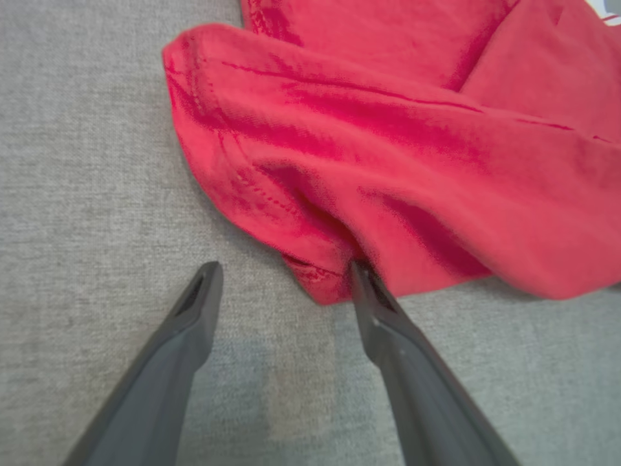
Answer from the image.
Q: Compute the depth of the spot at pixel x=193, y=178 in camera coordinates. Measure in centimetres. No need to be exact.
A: 11 centimetres
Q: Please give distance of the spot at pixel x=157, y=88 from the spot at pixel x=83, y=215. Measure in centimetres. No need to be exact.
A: 5 centimetres
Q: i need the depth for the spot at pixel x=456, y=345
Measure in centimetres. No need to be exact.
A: 13 centimetres
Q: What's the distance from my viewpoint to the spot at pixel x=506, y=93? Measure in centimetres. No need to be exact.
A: 16 centimetres
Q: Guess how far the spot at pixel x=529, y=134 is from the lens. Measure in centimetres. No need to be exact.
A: 13 centimetres
